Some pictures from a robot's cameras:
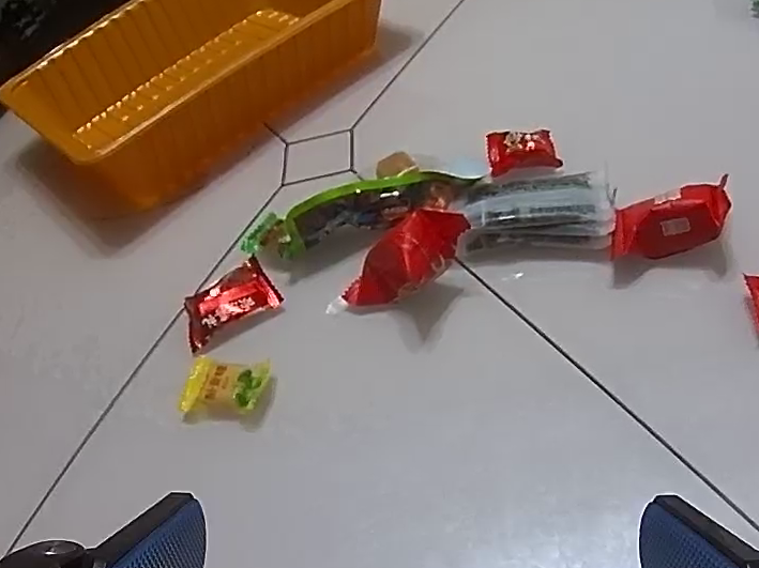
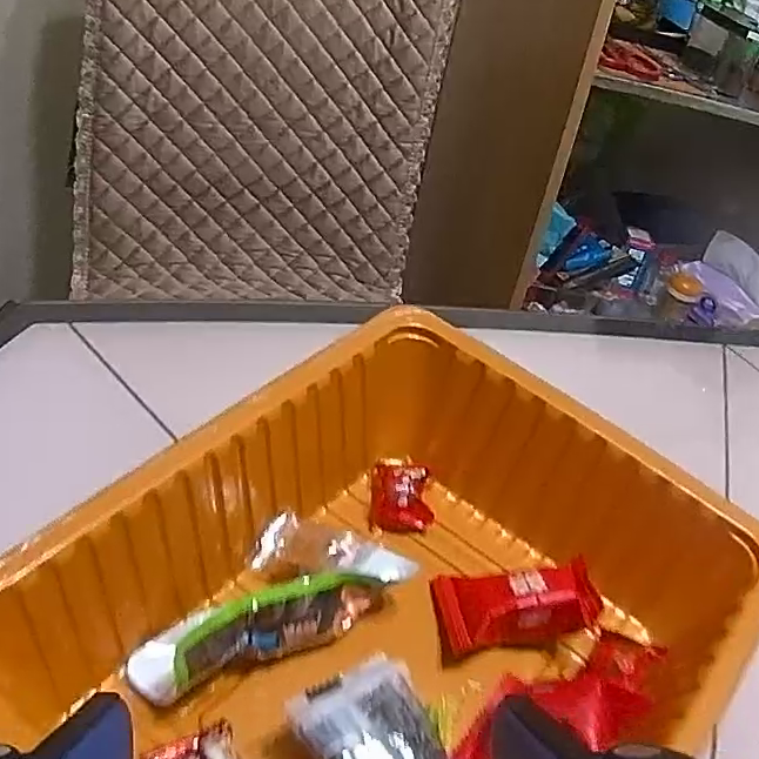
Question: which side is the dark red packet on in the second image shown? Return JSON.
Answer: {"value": "right"}

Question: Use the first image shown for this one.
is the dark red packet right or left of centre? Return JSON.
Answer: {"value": "left"}

